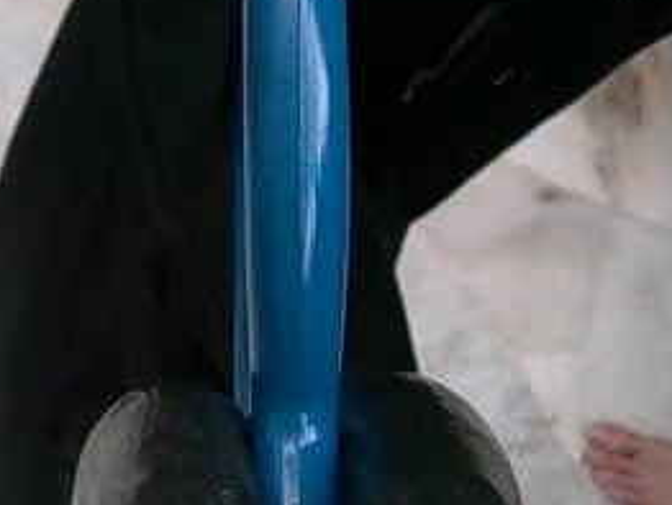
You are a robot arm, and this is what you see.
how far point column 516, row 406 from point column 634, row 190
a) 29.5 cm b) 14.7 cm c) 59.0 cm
a

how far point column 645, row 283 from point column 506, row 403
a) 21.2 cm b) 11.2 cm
a

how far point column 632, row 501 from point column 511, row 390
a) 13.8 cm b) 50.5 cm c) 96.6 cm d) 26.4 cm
a

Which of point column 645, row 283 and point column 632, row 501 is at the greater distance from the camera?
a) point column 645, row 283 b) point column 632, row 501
a

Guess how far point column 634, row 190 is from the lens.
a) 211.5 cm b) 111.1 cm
b

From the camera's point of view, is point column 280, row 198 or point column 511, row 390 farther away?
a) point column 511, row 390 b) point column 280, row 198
a

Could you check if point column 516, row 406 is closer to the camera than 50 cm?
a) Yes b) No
b

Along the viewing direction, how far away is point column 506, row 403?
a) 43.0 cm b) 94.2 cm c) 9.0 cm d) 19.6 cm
b

